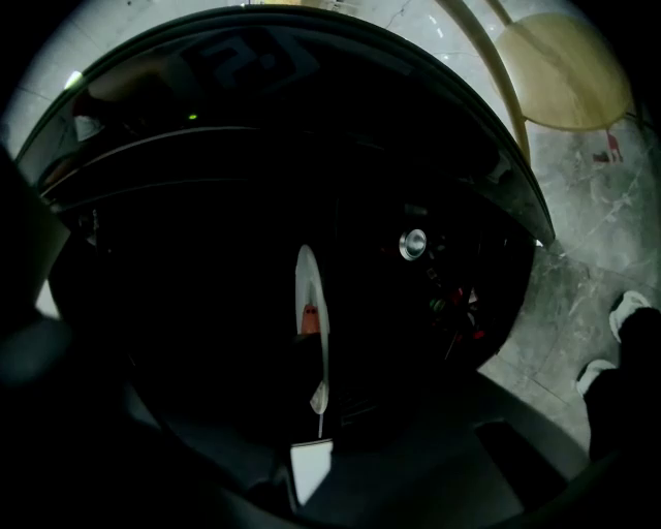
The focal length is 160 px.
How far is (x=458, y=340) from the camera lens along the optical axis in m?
0.304

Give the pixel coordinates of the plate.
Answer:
(310, 301)
